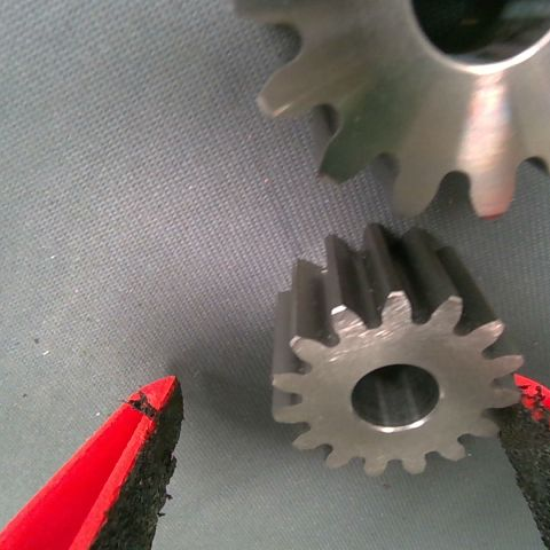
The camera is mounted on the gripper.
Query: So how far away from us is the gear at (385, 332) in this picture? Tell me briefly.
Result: Approximately 68 mm.
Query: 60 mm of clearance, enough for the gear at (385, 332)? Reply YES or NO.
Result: YES.
